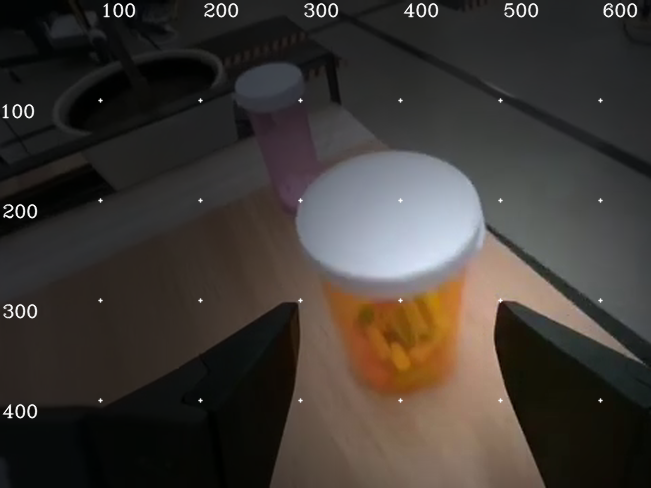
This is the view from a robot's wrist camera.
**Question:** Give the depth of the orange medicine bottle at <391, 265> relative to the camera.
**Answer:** about 8.8 cm

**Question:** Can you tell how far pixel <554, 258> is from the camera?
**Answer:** about 112.8 cm

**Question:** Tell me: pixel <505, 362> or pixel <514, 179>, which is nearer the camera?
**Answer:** pixel <505, 362>

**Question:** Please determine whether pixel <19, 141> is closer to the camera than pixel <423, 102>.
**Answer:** no

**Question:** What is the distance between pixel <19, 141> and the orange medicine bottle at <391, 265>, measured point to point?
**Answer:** about 242.9 cm

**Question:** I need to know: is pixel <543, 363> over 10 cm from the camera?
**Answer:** no

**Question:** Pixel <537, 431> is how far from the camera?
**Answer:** about 8.2 cm

